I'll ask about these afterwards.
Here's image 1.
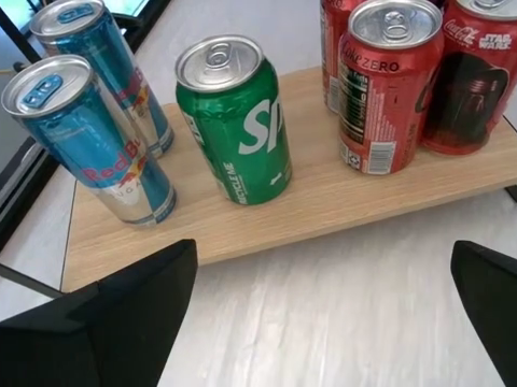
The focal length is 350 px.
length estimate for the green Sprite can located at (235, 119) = 12.6 centimetres
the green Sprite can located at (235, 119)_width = 6.0 centimetres
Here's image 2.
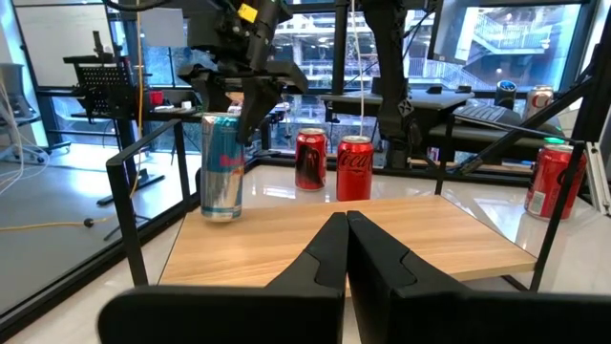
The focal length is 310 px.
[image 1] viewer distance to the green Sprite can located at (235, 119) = 20.4 centimetres
